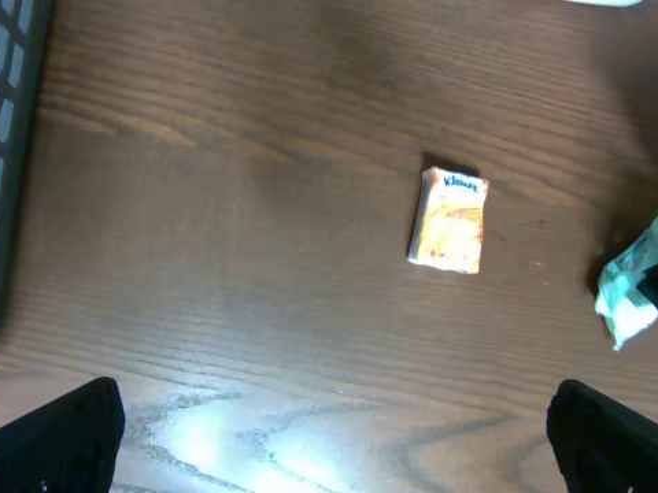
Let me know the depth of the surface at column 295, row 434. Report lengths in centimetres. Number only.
34.1
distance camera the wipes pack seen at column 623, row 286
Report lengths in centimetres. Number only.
35.2
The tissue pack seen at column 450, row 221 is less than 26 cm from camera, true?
no
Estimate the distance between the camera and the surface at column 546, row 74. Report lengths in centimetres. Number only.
38.3
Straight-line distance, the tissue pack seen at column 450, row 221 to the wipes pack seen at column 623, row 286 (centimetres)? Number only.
15.7
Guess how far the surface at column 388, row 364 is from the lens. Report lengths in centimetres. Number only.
35.2
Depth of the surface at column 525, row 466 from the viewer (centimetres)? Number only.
36.1
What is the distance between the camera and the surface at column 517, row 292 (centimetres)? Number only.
36.9
